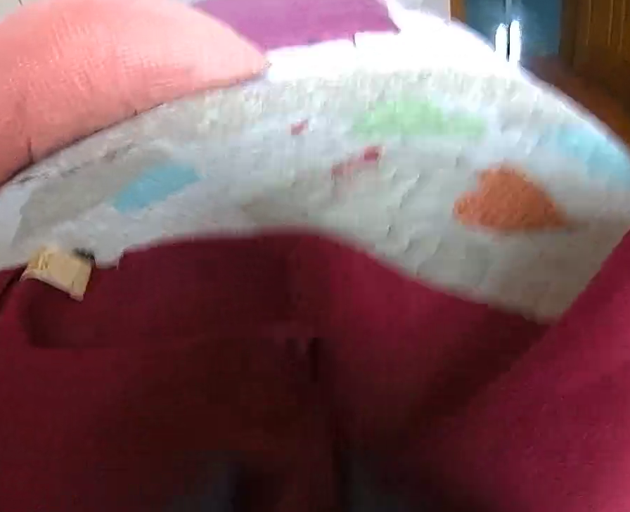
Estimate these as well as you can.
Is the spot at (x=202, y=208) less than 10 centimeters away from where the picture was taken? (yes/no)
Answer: No
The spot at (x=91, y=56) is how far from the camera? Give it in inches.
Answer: About 13.0 inches from the camera.
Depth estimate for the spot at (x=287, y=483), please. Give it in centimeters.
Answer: About 10.0 centimeters.
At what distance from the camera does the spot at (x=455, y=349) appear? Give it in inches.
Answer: The depth is 5.2 inches.
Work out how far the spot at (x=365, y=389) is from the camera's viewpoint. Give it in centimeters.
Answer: 12.2 centimeters from the camera.
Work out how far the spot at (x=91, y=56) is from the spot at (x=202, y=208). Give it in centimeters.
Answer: My estimate is 23.5 centimeters.
